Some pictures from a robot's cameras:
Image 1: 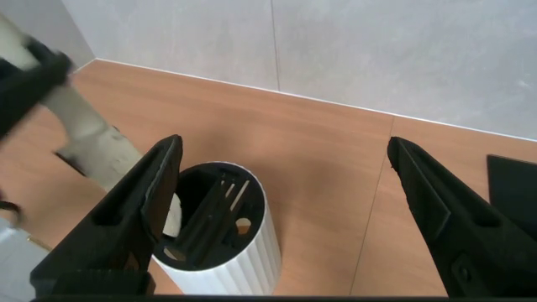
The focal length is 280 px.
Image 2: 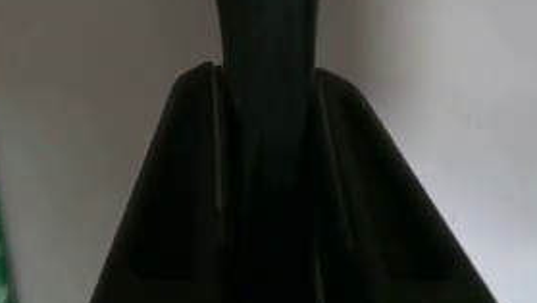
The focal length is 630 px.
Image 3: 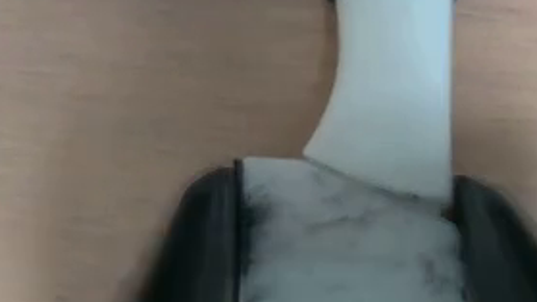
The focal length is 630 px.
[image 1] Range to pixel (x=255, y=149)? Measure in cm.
About 69.1 cm.

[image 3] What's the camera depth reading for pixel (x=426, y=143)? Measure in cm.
About 13.3 cm.

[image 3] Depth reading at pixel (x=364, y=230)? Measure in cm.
About 12.8 cm.

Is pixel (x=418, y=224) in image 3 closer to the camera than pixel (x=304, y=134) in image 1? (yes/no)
Yes.

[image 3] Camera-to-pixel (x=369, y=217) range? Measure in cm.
About 12.9 cm.

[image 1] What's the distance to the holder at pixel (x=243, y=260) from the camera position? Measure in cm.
About 30.9 cm.

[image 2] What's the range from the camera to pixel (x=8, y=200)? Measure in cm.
About 18.3 cm.

